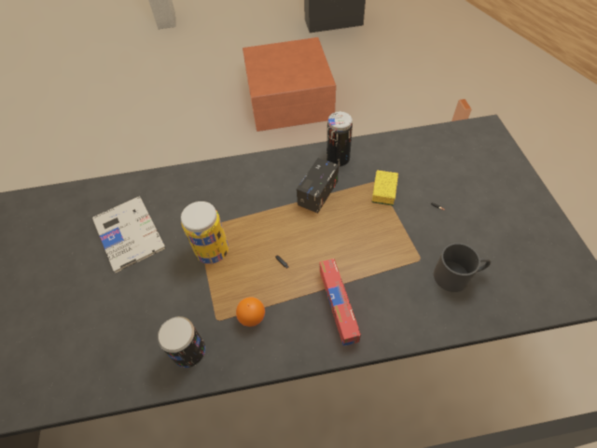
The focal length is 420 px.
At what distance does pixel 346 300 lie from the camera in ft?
3.059

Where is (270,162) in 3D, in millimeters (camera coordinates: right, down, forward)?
(-81, -181, 1244)

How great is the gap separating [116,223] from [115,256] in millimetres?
104

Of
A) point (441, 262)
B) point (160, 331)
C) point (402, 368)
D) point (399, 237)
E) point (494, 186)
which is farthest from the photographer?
point (402, 368)

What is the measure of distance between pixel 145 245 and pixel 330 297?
1.640 feet

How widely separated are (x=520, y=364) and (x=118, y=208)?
163.5cm

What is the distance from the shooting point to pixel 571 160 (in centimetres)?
234.5

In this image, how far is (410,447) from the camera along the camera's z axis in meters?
1.566

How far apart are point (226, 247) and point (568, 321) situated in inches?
31.55

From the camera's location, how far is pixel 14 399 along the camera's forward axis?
0.884 m

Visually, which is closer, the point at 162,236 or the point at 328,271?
the point at 328,271

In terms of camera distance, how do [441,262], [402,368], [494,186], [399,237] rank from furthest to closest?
[402,368], [494,186], [399,237], [441,262]

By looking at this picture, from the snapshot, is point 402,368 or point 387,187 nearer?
point 387,187

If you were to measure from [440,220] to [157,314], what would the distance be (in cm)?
74.5

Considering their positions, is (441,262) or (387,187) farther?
(387,187)

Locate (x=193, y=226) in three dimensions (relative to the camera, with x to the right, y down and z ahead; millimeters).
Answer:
(-232, 5, 931)

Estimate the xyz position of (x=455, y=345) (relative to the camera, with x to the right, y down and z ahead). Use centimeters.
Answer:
(34.2, 26.5, 91.5)

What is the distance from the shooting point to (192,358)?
2.877 feet

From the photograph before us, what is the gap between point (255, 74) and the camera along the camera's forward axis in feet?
8.155

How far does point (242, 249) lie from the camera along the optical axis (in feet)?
3.517

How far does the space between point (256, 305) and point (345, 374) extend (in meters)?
0.962

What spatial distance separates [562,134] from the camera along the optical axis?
8.069 feet

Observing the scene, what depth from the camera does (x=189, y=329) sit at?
2.759 feet
